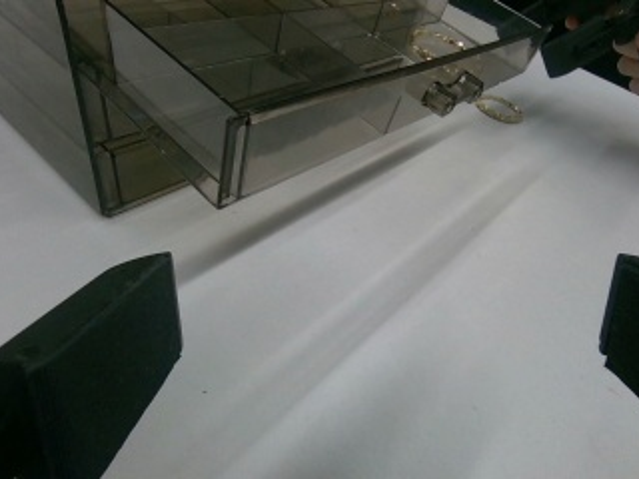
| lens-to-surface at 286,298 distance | 19.3 cm. |
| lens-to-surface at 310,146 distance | 13.6 cm. |
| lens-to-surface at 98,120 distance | 17.3 cm. |
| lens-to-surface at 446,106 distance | 17.3 cm. |
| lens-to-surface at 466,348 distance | 19.2 cm. |
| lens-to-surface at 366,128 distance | 15.5 cm. |
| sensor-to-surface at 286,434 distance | 15.3 cm. |
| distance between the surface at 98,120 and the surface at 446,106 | 13.7 cm. |
